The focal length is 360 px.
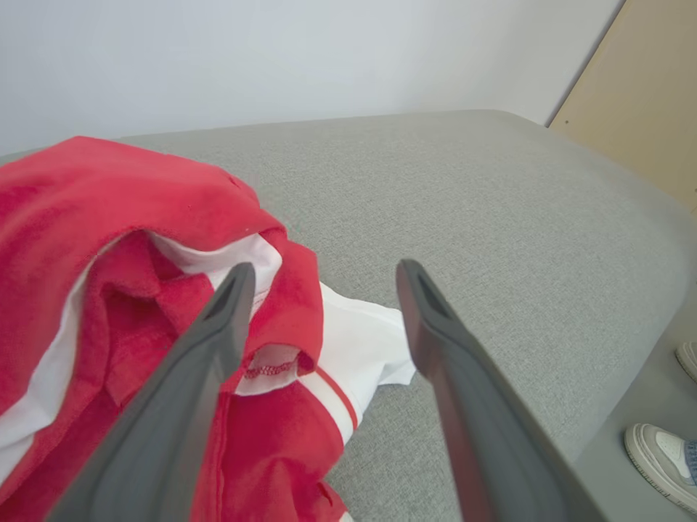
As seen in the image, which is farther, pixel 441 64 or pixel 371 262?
pixel 441 64

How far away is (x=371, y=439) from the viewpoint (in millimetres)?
214

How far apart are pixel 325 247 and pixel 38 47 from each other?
51.2 cm

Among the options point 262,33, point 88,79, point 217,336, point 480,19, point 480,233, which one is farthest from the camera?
point 480,19

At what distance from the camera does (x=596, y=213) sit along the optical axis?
52.5 cm

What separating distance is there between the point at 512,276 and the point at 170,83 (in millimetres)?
587

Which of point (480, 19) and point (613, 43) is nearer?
point (480, 19)

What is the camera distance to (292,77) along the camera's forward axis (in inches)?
26.54

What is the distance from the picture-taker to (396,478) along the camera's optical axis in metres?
0.201

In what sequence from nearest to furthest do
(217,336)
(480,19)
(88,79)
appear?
(217,336)
(88,79)
(480,19)

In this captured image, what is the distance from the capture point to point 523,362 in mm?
298

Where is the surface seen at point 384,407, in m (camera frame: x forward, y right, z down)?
(0.232, 0.023, 0.096)

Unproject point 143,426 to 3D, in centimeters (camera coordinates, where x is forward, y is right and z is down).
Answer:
(5.7, -3.6, 2.9)

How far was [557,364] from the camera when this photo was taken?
12.16 inches

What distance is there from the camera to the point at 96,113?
0.546 metres

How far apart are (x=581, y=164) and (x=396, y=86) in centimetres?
38.4

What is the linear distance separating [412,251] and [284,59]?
487 millimetres

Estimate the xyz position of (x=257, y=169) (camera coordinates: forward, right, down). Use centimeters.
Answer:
(38.8, -9.9, -10.0)

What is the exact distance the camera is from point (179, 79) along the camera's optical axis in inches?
22.96

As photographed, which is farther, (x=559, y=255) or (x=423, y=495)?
(x=559, y=255)

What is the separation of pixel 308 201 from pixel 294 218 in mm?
34

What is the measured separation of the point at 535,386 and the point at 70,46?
2.275 feet

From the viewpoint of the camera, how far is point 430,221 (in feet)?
1.296
